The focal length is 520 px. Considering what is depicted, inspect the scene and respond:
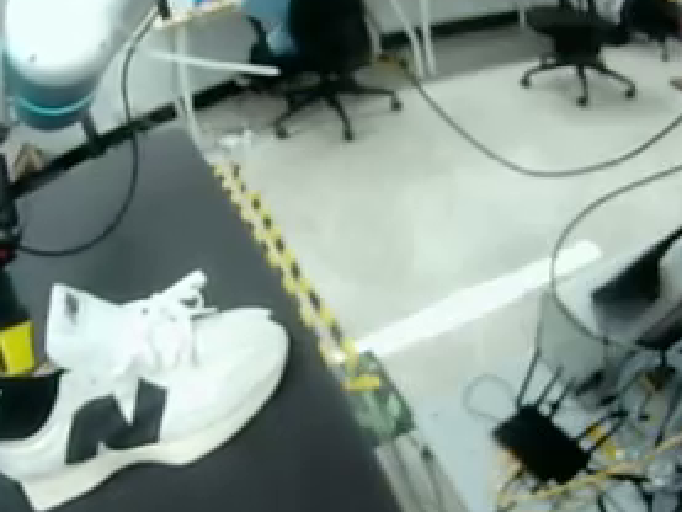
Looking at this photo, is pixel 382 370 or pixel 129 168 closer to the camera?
pixel 129 168

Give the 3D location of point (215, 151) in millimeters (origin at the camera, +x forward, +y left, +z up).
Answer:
(2717, 658, 581)

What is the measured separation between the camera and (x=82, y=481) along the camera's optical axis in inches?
14.89

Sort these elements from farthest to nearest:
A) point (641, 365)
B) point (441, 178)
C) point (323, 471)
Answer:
point (441, 178), point (641, 365), point (323, 471)

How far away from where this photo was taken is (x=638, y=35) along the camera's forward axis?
3.655m

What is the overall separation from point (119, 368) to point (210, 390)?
7.7 centimetres

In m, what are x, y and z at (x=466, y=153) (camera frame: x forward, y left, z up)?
(2.273, -0.560, 0.473)

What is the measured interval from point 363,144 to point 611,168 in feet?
3.779

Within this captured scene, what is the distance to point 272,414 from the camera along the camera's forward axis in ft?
1.391

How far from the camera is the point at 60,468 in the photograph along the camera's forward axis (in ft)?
1.158

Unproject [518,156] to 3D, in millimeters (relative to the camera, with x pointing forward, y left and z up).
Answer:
(2201, -780, 467)

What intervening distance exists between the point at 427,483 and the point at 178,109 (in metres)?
2.801

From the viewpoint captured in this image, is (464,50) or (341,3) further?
(464,50)

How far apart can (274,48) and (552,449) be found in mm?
2128

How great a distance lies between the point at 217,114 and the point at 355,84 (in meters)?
0.931

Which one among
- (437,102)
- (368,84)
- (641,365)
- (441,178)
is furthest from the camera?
(368,84)

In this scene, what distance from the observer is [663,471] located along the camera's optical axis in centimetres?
84.9

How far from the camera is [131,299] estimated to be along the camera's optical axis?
0.592 metres

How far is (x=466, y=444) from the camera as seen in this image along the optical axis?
3.502 feet

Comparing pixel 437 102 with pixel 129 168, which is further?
pixel 437 102

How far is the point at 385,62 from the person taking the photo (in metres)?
3.420

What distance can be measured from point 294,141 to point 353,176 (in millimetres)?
523

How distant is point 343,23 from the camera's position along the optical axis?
2.325 metres
